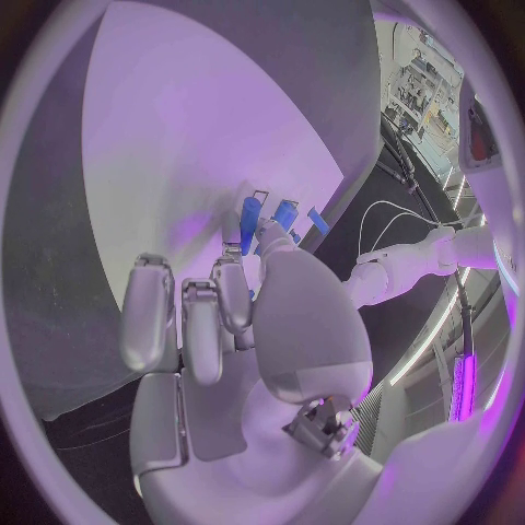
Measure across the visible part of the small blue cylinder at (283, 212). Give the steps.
Actual span ≈ 2.2 cm
Endpoints: (276, 208), (294, 220)
Span in pixels = √((294 - 276)² + (220 - 208)²) = 22 px
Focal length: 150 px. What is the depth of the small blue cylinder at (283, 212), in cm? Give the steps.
Depth = focal length × actual span / span in pixels = 150 × 2.2 / 22 = 15.0 cm
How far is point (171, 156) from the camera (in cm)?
6.7
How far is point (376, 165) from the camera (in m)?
0.507
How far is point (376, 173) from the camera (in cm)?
51.7
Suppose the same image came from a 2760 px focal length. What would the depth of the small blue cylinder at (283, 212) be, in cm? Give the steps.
Depth = focal length × actual span / span in pixels = 2760 × 2.2 / 22 = 276.0 cm
